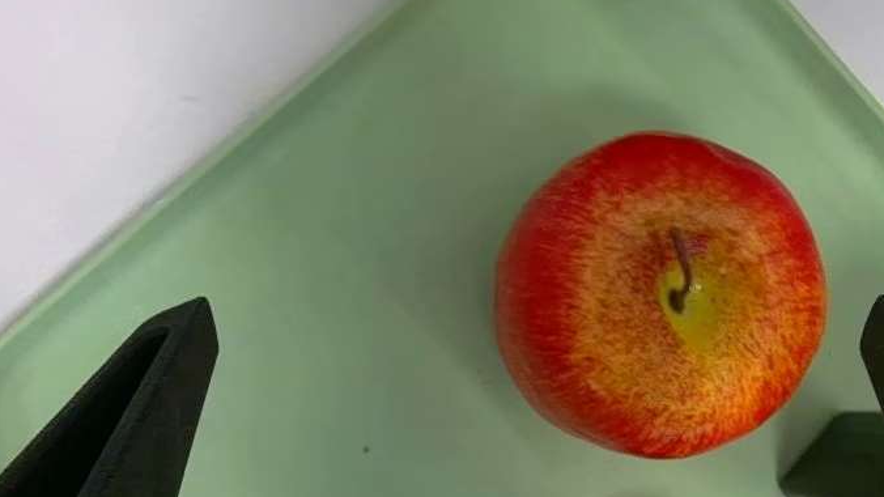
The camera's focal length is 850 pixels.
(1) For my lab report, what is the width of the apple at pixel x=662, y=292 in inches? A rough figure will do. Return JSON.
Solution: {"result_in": 3}
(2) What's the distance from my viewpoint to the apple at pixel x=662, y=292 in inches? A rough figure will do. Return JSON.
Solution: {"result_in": 8}
